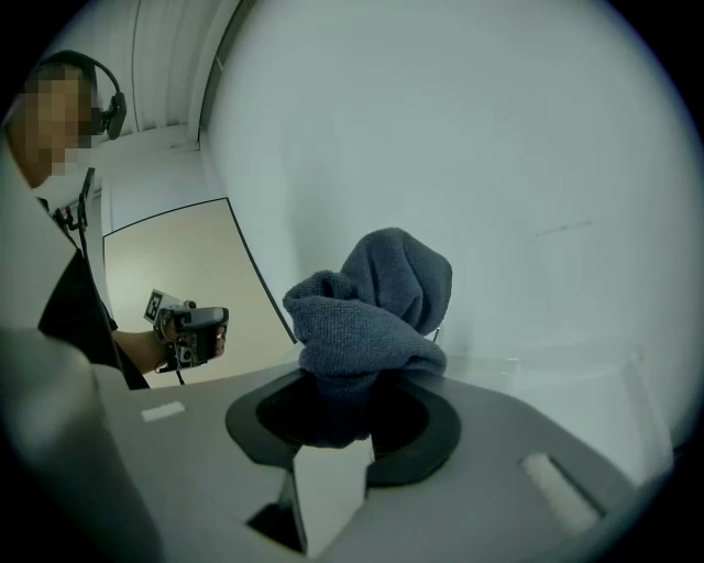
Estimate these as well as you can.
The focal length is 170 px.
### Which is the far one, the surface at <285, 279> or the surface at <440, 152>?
surface at <285, 279>

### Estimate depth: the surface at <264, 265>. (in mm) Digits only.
856

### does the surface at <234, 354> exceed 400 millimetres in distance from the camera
yes

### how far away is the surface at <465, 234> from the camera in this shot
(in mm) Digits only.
238

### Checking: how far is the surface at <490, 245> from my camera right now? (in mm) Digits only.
216

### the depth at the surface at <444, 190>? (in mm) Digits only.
234

